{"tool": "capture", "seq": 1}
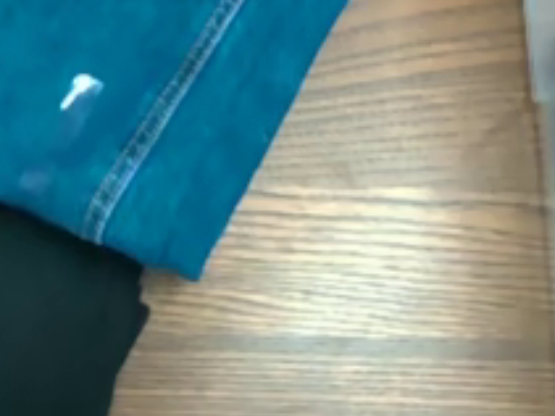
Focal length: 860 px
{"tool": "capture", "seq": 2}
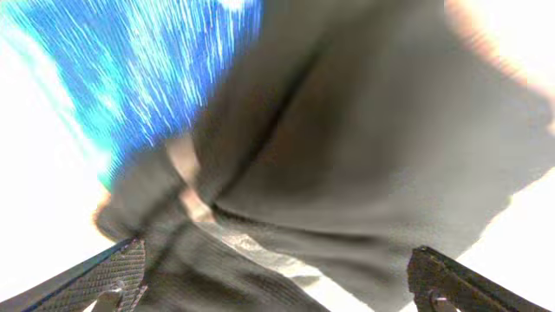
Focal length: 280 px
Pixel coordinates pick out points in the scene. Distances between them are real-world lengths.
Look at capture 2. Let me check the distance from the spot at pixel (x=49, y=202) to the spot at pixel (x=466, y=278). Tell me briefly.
Roughly 25.6 cm in a straight line.
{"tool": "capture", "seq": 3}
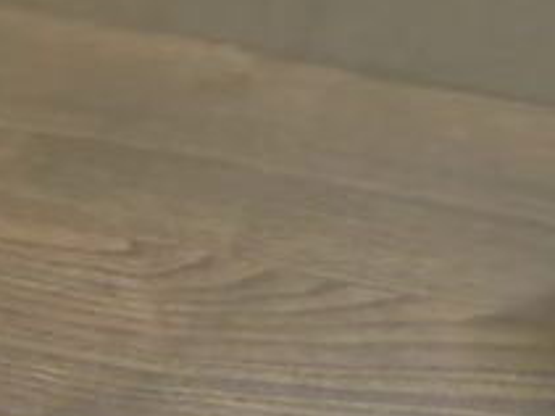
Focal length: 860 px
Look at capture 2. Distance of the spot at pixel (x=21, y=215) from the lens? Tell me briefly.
Maybe 21.1 cm.
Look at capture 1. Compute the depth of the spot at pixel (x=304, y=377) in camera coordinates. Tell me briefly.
About 41.2 cm from the camera.
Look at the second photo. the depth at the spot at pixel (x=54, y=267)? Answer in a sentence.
The camera is 22.6 cm from the spot at pixel (x=54, y=267).
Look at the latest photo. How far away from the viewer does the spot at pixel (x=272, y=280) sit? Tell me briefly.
39.9 cm or so.
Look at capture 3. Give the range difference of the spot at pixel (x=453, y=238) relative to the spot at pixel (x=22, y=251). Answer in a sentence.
That's about 7.1 cm.
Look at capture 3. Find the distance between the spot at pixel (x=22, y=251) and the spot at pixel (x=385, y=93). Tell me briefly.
roughly 29.9 cm
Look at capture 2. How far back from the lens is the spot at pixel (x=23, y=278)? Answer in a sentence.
I'd estimate 22.9 cm.
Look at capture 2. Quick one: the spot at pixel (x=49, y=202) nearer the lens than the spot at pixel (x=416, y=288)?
no
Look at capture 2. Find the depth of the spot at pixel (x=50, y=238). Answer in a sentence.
The camera is 21.7 cm from the spot at pixel (x=50, y=238).
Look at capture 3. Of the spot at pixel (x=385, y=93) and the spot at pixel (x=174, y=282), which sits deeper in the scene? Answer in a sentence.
The spot at pixel (x=385, y=93) is further.
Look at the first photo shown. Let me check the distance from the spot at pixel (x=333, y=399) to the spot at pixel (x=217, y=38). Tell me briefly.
Straight line: 17.8 cm.
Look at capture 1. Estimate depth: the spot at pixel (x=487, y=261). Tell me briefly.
Roughly 42.5 cm from the viewpoint.
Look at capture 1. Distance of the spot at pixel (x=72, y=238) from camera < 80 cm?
yes
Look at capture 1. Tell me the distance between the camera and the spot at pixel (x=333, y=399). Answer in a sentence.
The depth is 41.1 cm.
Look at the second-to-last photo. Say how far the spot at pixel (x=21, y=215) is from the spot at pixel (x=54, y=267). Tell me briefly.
About 4.9 cm, straight-line.
